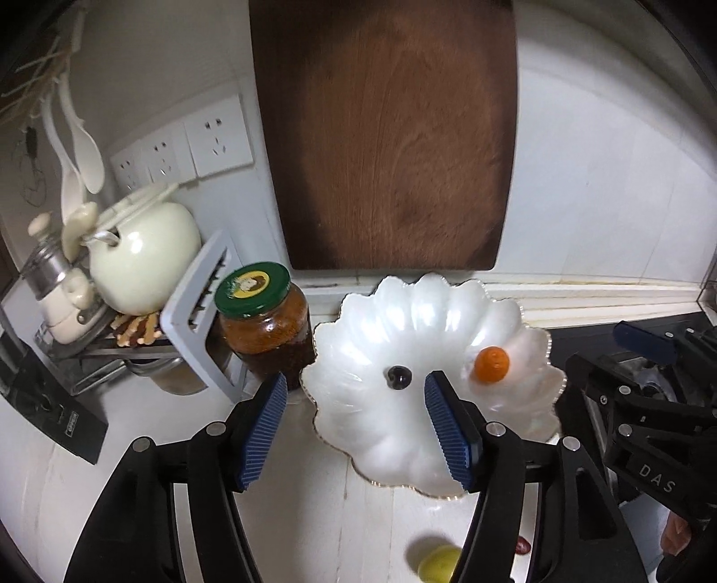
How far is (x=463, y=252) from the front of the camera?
315mm

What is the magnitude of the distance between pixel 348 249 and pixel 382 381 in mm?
165

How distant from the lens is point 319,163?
0.26 meters

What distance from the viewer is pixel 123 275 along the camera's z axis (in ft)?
0.70

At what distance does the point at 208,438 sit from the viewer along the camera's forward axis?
0.225ft

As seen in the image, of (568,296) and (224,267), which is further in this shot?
(568,296)

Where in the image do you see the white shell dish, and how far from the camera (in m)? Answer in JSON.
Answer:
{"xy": [403, 426], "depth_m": 0.279}

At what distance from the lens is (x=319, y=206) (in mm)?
295

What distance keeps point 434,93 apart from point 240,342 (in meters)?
0.31

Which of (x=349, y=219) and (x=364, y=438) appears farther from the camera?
(x=349, y=219)

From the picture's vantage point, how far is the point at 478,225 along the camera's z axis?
0.29m

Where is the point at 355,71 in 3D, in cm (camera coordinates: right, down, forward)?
(0.0, -22.0, 19.2)

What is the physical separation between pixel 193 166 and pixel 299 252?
0.618 ft

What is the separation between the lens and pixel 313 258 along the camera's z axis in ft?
1.13

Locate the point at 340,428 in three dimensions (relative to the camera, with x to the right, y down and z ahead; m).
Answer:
(-0.015, 0.121, 0.253)

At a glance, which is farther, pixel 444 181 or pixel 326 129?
pixel 444 181

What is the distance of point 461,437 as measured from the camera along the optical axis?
71mm

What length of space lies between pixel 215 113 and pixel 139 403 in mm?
432
